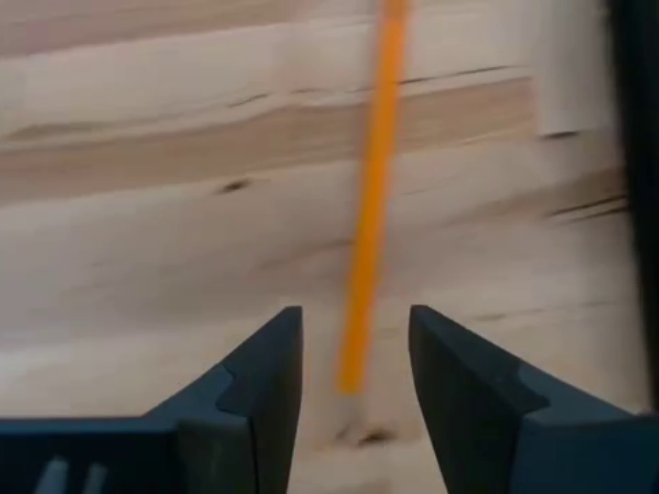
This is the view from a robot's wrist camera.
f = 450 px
What's the distance from my viewpoint to point [128, 405]? Roughly is fine.
139 millimetres
Report the depth value at point [518, 124]. Roughly is fine.
144 millimetres
Depth to point [155, 373], please. Roughly is fine.
140 millimetres
the depth at point [499, 41]? Roughly is fine.
144 millimetres
Estimate the camera's range to point [379, 358]. Roughly is fine.
143 millimetres
